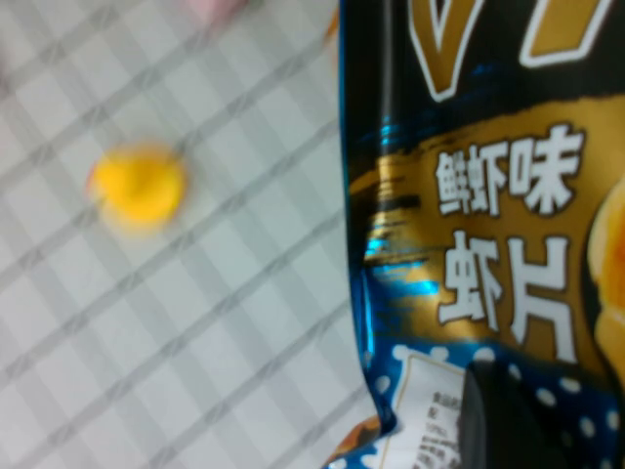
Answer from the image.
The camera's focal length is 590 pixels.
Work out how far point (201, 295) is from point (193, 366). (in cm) About 5 cm.
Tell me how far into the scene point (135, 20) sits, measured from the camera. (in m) Approximately 0.41 m.
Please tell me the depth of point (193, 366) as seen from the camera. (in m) It's about 0.40 m away.
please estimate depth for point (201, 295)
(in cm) About 41 cm.
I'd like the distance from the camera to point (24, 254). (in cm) Looks like 39 cm.
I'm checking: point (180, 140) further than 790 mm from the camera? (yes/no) No
